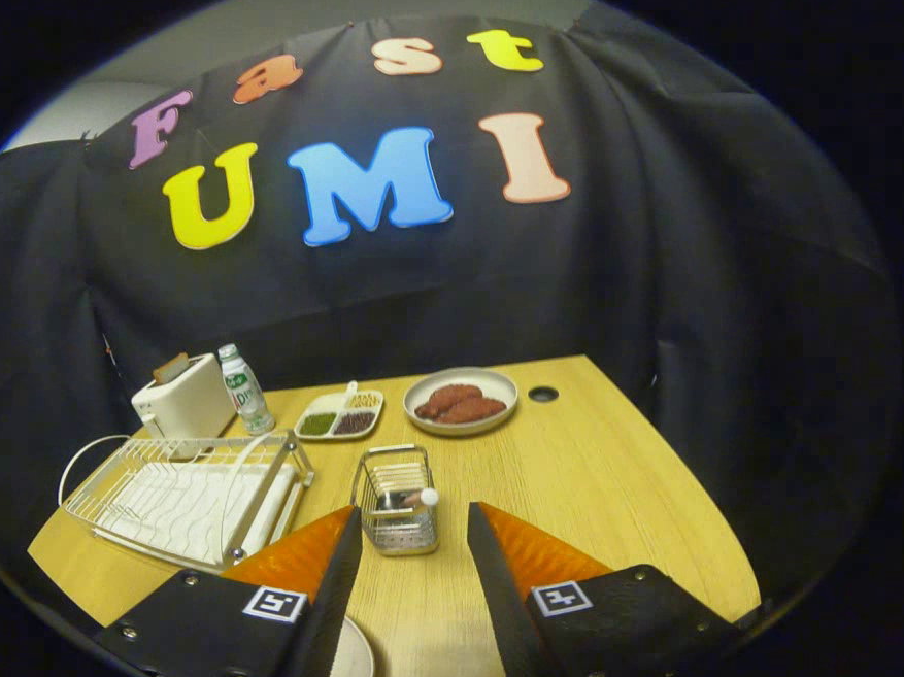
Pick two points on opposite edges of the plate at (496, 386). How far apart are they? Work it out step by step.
True size ≈ 20.0 cm
Edge pixels: (404, 401), (516, 401)
Size in pixels = 516 − 404 = 112 px
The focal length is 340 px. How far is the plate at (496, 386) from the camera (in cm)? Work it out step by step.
Depth = focal length × true size ÷ size in pixels = 340 × 20.0 ÷ 112 = 60.7 cm
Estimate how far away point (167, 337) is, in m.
0.78
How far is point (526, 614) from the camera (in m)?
0.06
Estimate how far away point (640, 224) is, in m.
0.56
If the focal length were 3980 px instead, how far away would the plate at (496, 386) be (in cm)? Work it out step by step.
Depth = focal length × true size ÷ size in pixels = 3980 × 20.0 ÷ 112 = 710.7 cm
